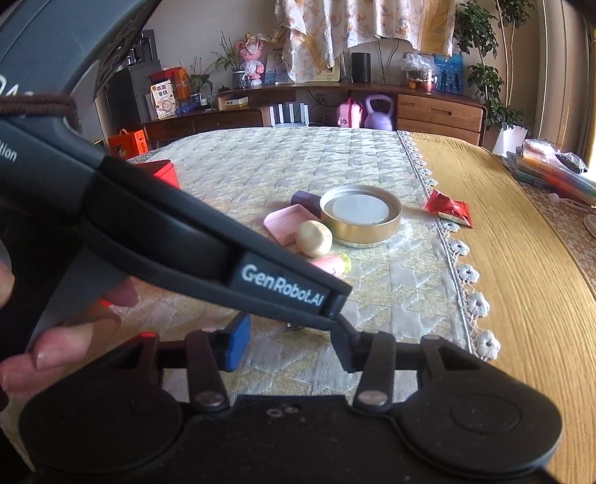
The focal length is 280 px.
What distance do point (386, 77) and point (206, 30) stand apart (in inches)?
56.34

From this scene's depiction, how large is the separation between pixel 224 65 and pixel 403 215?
204.3 centimetres

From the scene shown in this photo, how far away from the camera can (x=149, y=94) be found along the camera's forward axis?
184.7cm

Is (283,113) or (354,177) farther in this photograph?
(283,113)

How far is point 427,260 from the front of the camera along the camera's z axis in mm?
216

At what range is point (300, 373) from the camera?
0.495ft

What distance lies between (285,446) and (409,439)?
0.95 inches

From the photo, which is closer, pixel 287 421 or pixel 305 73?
pixel 287 421

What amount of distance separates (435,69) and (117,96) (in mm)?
2535

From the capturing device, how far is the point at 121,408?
0.046 meters

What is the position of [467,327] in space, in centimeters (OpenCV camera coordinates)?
(12.0, 5.0, 15.9)

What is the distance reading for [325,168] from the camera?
376 millimetres

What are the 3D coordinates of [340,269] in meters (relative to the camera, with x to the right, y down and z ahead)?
(0.036, 0.011, 0.207)

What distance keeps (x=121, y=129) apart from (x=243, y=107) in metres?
1.223

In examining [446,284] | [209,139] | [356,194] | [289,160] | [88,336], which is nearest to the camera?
[88,336]

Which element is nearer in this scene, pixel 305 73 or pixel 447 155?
pixel 447 155

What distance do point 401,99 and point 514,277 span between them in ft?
4.738

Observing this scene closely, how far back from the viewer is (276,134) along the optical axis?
1.757 ft

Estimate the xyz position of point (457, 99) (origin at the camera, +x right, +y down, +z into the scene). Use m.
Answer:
(0.915, -0.858, 1.165)

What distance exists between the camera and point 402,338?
0.161 meters

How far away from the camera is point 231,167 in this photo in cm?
41.2

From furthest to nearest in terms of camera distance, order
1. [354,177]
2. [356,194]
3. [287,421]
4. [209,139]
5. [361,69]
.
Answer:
1. [361,69]
2. [209,139]
3. [354,177]
4. [356,194]
5. [287,421]

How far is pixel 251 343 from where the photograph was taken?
0.170 metres
